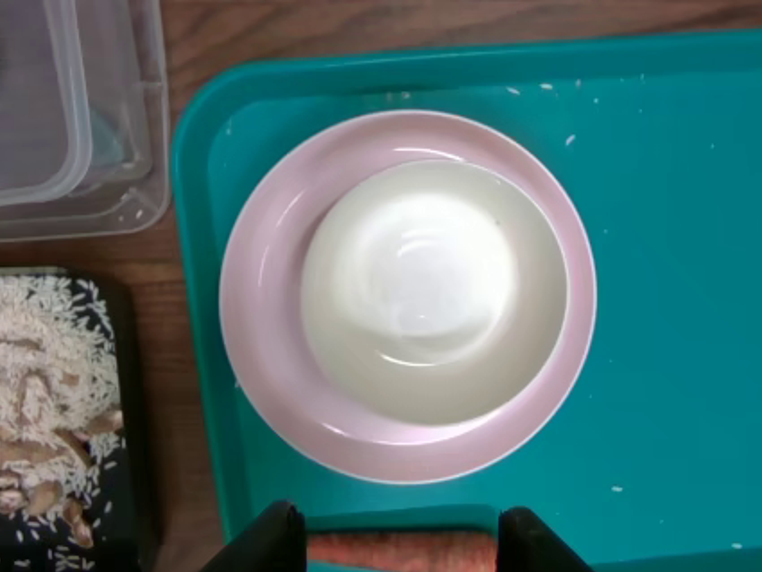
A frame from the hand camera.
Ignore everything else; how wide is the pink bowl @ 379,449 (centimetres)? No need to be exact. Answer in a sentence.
Edge to edge, the pink bowl @ 379,449 spans 19 centimetres.
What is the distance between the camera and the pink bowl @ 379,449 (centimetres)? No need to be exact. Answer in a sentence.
Seen from the camera, the pink bowl @ 379,449 lies at a depth of 31 centimetres.
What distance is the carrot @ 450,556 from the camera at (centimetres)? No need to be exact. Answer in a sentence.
Relative to the camera, the carrot @ 450,556 sits at a depth of 31 centimetres.
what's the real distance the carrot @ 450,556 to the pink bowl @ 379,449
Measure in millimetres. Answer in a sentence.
The direct distance between the carrot @ 450,556 and the pink bowl @ 379,449 works out to 70 millimetres.
